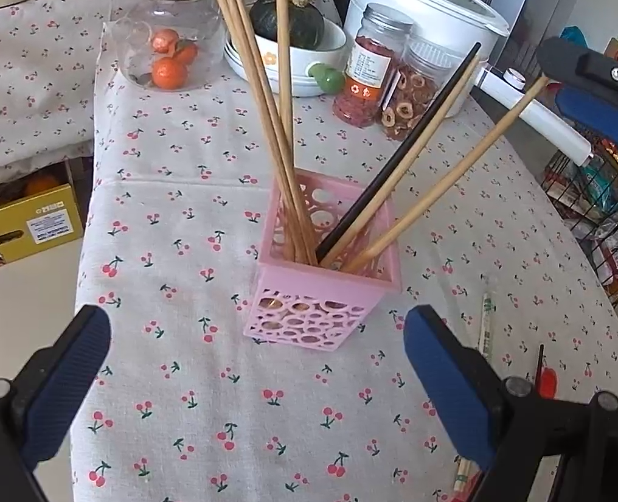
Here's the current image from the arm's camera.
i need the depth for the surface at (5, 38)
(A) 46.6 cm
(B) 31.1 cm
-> (B) 31.1 cm
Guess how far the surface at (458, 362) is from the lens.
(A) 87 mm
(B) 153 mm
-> (A) 87 mm
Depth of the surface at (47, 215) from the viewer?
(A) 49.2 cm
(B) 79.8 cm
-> (A) 49.2 cm
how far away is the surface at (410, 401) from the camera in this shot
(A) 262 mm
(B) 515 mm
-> (A) 262 mm
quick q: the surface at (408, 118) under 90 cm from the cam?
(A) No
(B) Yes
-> (B) Yes
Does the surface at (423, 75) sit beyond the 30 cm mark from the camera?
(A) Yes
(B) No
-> (A) Yes
